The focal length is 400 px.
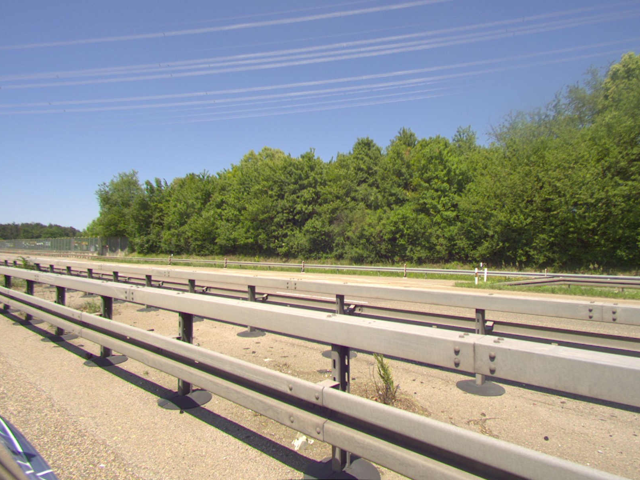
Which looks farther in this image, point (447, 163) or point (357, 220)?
point (357, 220)

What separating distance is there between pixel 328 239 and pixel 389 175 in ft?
28.5

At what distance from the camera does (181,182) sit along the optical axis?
202 ft

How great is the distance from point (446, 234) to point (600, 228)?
425 inches

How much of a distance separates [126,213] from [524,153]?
169 ft

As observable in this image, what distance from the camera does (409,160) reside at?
131ft

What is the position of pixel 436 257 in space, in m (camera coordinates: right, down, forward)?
(10.17, 1.48, 34.74)

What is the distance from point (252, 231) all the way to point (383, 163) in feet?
56.3

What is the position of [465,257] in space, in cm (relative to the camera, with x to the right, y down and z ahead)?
(1257, 150, 3421)

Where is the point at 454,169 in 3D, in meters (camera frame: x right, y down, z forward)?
(12.05, -6.16, 35.46)

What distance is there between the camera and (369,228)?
38.0 metres

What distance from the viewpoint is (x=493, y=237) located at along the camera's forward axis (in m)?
32.8

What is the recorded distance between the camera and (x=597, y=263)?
28.5 meters

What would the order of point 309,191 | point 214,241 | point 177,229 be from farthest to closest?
point 177,229 → point 214,241 → point 309,191

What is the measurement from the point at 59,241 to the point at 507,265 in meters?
83.3

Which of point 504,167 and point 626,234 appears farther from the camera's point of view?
point 504,167

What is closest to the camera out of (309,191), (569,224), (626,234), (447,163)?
(626,234)

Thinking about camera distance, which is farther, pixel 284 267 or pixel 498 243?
pixel 284 267

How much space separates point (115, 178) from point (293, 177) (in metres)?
40.0

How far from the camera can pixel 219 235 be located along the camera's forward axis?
165 ft

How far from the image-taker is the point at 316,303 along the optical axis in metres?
11.8

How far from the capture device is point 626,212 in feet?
88.2

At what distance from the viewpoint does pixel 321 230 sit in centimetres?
4070
